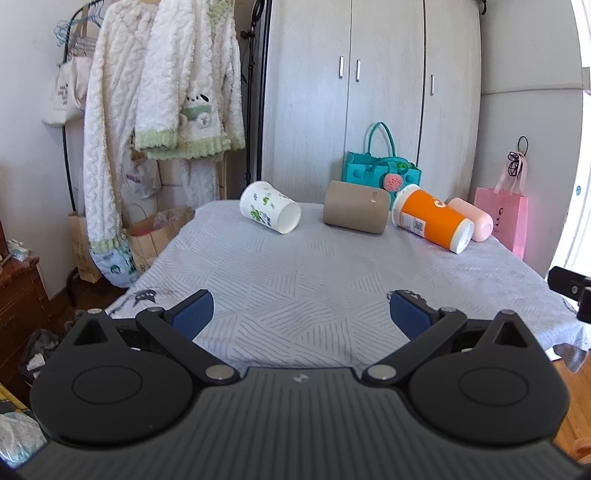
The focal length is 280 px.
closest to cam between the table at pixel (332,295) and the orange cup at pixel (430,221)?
That would be the table.

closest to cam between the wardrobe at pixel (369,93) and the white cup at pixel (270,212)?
That would be the white cup.

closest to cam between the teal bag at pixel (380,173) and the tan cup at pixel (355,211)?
That would be the tan cup.

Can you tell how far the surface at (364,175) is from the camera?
About 0.961 meters.

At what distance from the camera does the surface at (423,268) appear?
Roughly 0.353 meters.

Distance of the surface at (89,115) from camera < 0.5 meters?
No.

